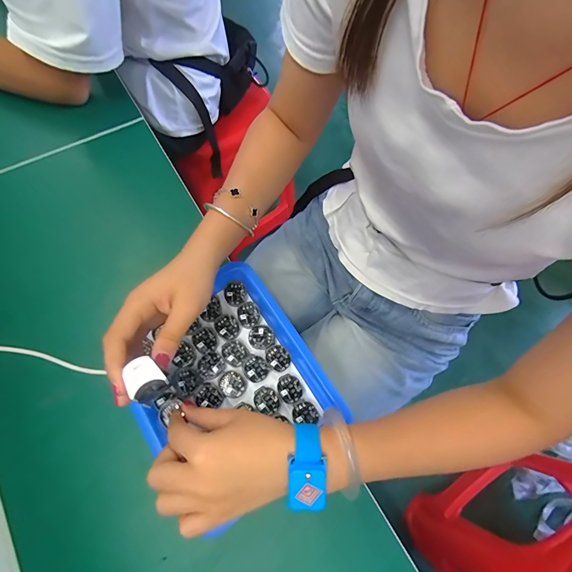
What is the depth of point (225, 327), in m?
0.372
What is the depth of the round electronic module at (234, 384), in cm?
35.6
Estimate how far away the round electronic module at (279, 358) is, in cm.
36.8
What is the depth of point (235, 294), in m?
0.386
